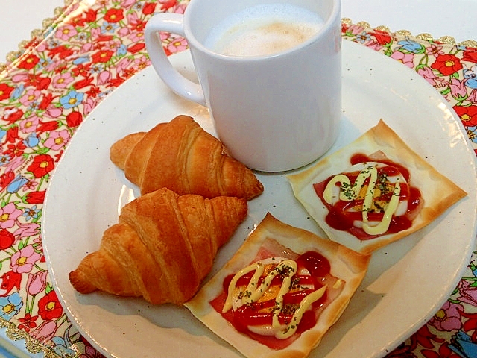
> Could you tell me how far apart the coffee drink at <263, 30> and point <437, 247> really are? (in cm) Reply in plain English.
Just about 15.4 centimetres.
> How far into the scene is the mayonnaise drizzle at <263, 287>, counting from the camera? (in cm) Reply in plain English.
Close to 37.2 centimetres.
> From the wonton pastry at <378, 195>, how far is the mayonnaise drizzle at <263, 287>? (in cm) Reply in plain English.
I get 8.1 centimetres.
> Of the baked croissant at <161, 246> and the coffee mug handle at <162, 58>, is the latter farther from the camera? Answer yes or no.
Yes
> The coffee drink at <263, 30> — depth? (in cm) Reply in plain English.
Its depth is about 42.4 centimetres.
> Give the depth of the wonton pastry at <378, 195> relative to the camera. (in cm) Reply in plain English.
The wonton pastry at <378, 195> sits about 39.7 centimetres away.
